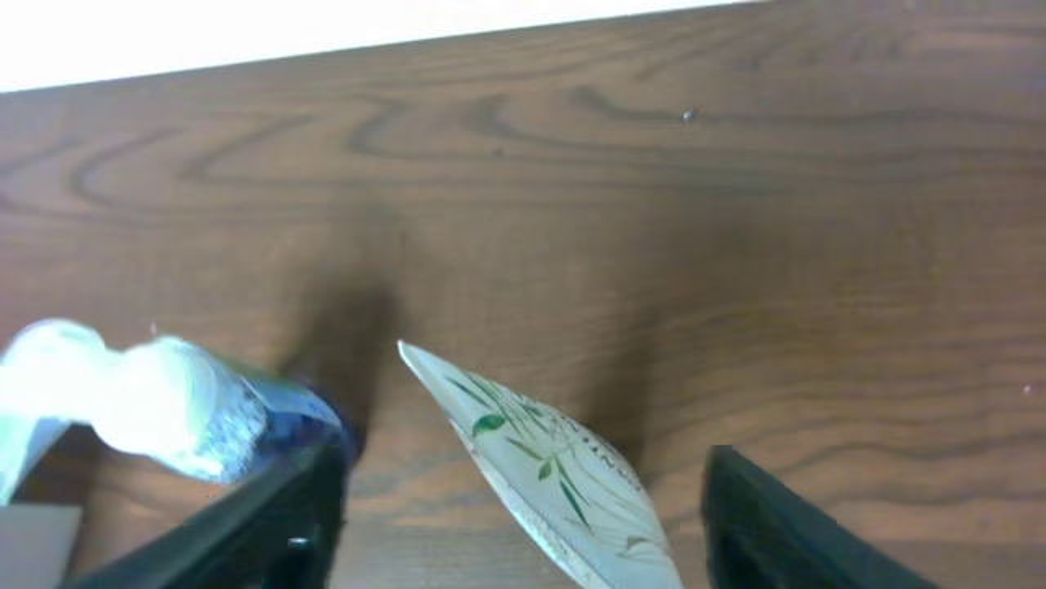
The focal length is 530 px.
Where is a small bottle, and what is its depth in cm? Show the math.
Pixel: (180, 406)
Endpoints: (161, 461), (198, 348)
Apparent span = √((198 - 161)² + (461 - 348)²) = 119 px
Physical span ≈ 4.6 cm
Depth = focal length · physical span / apparent span = 530 · 4.6 / 119 = 20.5 cm
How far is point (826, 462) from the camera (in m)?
0.267
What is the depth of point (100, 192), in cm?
41.4
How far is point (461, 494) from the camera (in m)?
0.291
